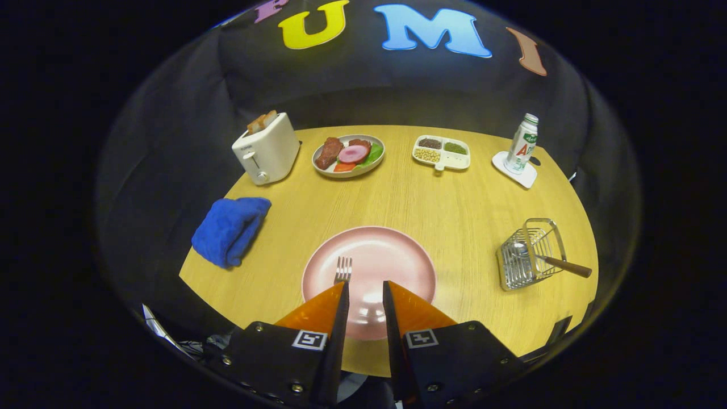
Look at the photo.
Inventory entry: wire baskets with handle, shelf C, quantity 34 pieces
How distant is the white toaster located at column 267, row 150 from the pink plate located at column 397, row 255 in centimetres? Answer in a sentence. That's roughly 38.8 cm.
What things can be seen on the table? There is a toaster, a blue cloth, a plate of food, a divided dish, a bottle on a white base, a wire basket, and a pink plate with a fork.
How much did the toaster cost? I can't tell the toaster's price from a photo.
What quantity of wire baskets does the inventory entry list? 34 pieces
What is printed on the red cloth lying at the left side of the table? The cloth at the left side of the table is blue, not red, and no print can be seen on it.
